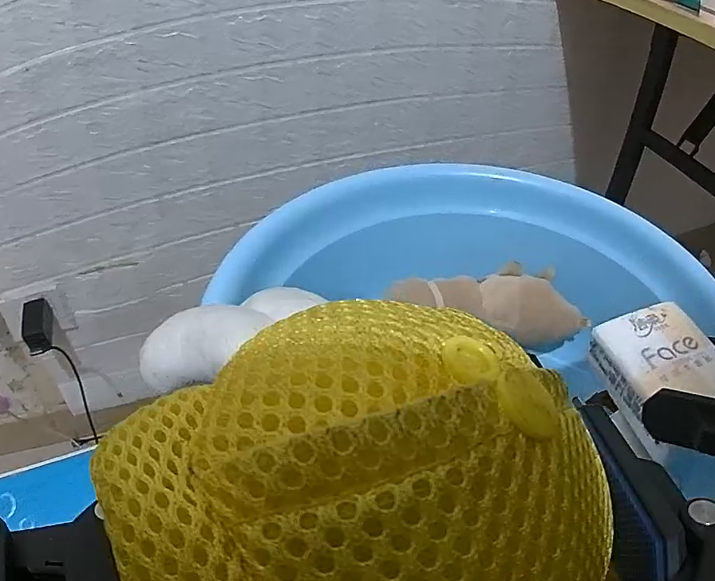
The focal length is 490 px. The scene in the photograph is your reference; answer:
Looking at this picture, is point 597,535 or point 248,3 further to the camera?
point 248,3

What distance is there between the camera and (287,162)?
25.49 inches

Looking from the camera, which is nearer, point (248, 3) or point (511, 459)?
point (511, 459)

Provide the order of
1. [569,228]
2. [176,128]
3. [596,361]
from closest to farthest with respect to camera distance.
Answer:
1. [596,361]
2. [569,228]
3. [176,128]

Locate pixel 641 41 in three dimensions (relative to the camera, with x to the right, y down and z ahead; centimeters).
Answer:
(50.4, -45.2, 69.2)

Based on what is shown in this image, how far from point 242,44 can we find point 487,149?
1.397 feet

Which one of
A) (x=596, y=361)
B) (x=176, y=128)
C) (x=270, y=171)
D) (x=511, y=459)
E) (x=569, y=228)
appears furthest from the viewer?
(x=270, y=171)

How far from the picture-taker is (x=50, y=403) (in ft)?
2.489

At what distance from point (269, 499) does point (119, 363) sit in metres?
0.820

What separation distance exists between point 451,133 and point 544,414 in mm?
702

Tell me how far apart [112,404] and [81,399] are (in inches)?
2.43

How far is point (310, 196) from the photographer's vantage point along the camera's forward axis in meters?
0.262

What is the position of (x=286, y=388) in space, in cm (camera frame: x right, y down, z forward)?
(-1.0, 1.3, 6.6)

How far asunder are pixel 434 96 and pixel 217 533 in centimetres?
68.8

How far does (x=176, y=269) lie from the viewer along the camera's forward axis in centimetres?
69.3

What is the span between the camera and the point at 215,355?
0.130m

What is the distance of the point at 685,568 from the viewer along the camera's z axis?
0.185 feet

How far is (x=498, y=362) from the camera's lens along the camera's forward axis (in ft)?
0.227

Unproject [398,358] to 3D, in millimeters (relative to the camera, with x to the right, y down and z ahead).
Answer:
(6, 10, 69)

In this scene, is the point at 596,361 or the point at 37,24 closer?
the point at 596,361

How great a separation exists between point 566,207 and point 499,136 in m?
0.521

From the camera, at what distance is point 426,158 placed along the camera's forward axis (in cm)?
72.5

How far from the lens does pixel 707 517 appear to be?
6.2cm
